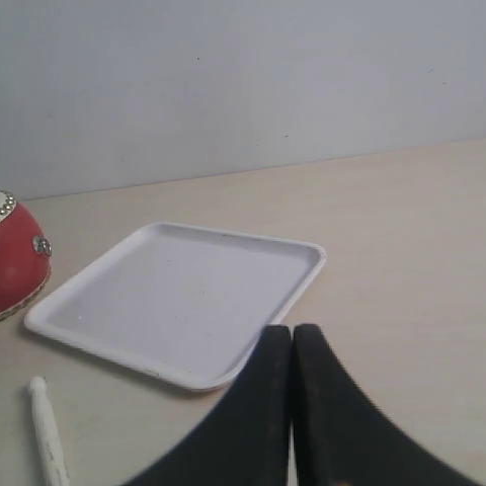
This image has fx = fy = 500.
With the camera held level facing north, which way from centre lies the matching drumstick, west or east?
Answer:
West
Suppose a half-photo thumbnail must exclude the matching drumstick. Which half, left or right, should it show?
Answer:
Right
